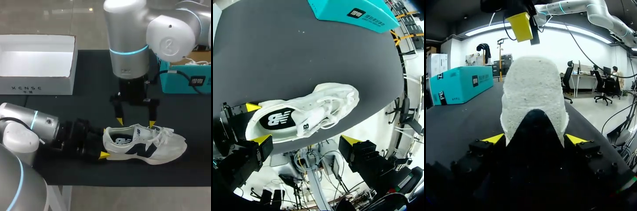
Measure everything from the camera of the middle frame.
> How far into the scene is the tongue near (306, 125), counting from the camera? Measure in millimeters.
147 millimeters
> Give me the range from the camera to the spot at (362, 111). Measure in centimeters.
33.6 centimeters
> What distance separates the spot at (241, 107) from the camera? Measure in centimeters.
16.0 centimeters
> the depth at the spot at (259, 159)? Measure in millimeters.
64 millimeters
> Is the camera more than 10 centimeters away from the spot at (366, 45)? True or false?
true
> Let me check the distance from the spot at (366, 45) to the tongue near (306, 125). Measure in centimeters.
39.5 centimeters
